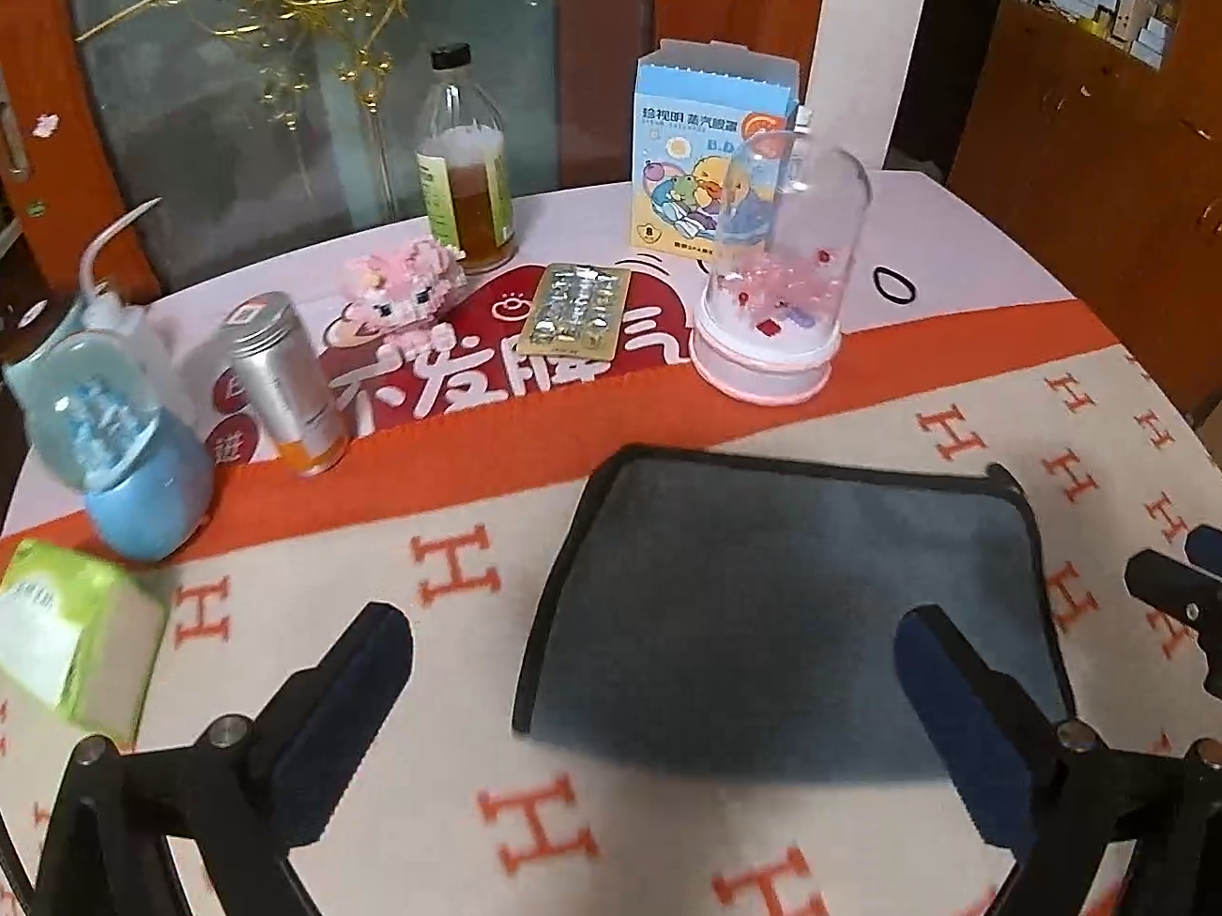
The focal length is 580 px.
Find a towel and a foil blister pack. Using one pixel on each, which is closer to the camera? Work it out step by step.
Towel: pixel (792, 609), depth ≈ 28.8 cm
Foil blister pack: pixel (578, 311), depth ≈ 43.6 cm
Compare the depths: 28.8 < 43.6
Answer: towel
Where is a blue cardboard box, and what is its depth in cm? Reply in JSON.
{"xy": [708, 159], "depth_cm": 42.1}
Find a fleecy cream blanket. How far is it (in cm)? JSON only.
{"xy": [633, 872], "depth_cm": 21.1}
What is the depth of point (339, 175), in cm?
52.9
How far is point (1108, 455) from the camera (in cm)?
38.3
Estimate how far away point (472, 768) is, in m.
0.237
